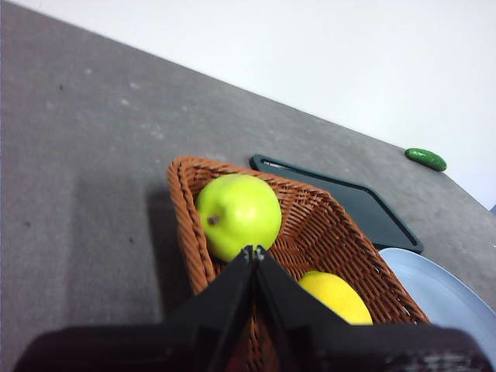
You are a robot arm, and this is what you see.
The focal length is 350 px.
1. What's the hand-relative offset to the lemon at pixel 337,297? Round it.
6 cm to the right / 9 cm down / 9 cm forward
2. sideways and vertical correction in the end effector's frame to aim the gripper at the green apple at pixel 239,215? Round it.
1 cm to the left / 4 cm down
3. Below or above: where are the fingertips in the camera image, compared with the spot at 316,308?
Above
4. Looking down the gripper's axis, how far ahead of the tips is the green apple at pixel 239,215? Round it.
12 cm
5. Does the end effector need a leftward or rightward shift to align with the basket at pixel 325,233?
Right
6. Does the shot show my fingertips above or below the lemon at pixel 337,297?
Above
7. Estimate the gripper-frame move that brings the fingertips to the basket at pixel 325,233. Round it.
8 cm to the right / 11 cm down / 22 cm forward
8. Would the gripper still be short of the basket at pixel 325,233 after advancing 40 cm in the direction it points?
No
